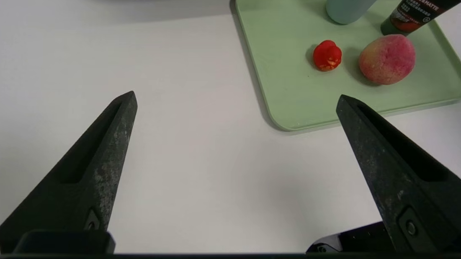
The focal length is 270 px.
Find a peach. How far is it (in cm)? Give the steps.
Location: (387, 55)
Endpoints: (377, 38), (398, 81)
Span in pixels = sqrt((398 - 377)**2 + (81 - 38)**2) = 48 px
Real span ~ 7.2 cm
Distance = focal length * real span / span in pixels = 270 * 7.2 / 48 = 40.5 cm
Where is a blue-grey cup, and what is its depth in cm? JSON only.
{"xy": [352, 0], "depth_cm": 43.0}
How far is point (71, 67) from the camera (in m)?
0.389
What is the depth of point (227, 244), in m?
0.327
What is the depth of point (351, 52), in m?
0.464
